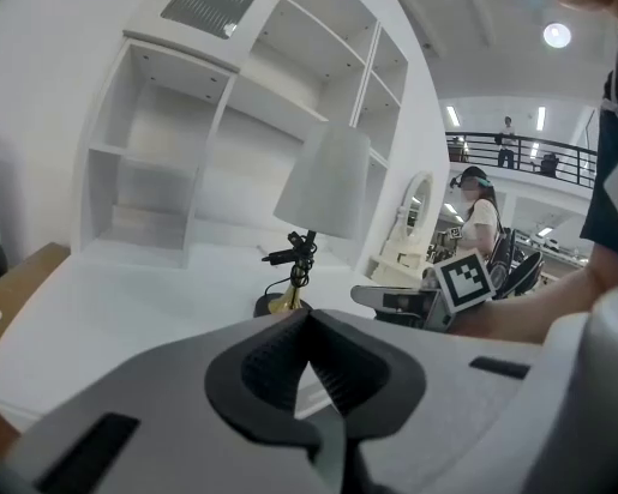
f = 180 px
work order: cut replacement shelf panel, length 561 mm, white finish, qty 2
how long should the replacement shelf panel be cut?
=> 561 mm
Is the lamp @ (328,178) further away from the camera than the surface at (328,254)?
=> no
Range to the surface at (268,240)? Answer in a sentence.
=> Measured from the camera, the surface at (268,240) is 774 mm away.
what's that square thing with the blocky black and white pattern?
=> a fiducial marker tag
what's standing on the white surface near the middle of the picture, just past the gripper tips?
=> it's a table lamp with a pale shade.
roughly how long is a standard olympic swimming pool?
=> 50 metres
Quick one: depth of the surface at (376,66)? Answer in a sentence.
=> In camera coordinates, the surface at (376,66) has a depth of 674 mm.
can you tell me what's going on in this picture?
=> a gripper is pointed at a white desk with shelves and a table lamp on it, with someone's arm and a few people in a big bright room off to the right.
